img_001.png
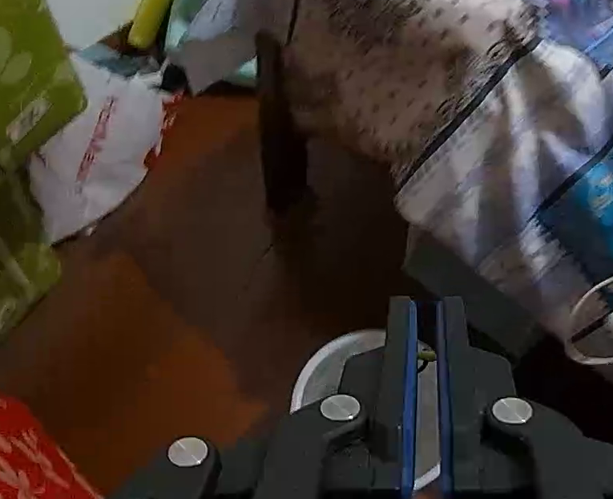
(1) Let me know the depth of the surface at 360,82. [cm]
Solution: 44.2 cm
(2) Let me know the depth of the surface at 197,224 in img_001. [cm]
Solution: 84.5 cm
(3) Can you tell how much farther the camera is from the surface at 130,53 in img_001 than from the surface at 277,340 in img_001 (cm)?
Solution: 26.6 cm
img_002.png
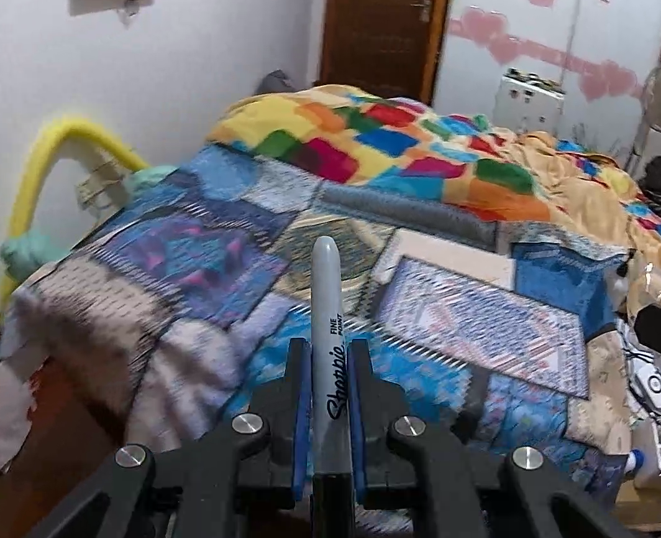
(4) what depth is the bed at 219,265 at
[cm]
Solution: 53.3 cm
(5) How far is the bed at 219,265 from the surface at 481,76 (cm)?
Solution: 213.6 cm
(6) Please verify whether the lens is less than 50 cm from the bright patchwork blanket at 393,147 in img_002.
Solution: no
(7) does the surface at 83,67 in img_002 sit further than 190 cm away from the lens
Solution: no
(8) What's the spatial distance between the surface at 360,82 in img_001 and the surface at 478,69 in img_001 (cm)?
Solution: 12.6 cm
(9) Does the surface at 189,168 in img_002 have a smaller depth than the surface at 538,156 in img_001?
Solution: no
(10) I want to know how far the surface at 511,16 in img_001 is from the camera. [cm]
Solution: 34.1 cm
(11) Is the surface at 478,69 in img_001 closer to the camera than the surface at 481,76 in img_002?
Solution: yes
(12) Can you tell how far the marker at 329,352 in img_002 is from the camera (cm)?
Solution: 11.8 cm
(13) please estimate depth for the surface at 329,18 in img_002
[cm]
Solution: 255.5 cm
